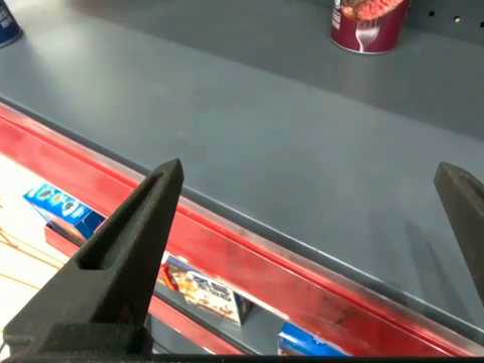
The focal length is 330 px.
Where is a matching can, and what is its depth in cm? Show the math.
Position in the image: (371, 23)
Endpoints: (332, 27), (401, 27)
Size in the image = 401 - 332 = 69 px
Actual size: about 7.1 cm
Distance from the camera = focal length * actual size / size in the image = 330 * 7.1 / 69 = 34.0 cm
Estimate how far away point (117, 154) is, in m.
0.232
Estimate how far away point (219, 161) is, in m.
0.229
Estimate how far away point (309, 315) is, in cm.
17.8
